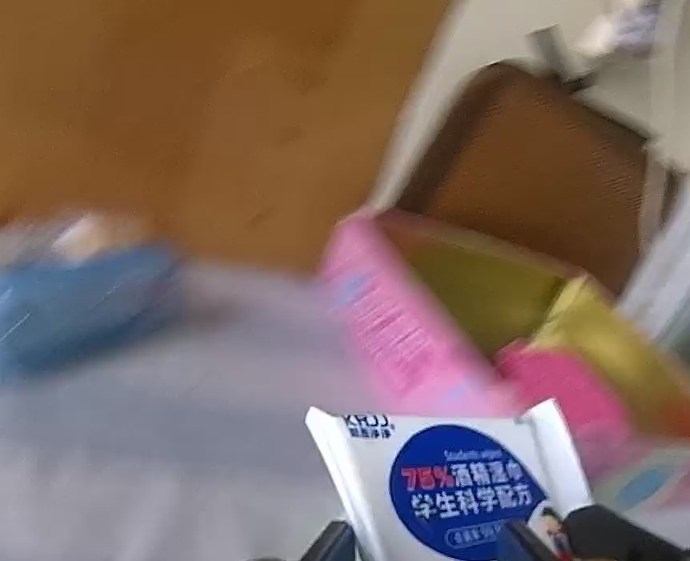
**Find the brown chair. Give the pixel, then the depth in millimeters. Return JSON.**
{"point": [543, 184], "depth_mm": 579}

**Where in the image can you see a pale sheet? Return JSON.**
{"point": [23, 488]}

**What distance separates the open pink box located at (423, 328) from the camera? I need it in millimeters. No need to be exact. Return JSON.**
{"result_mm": 366}

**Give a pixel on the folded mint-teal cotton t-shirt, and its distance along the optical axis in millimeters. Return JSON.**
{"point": null, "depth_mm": null}

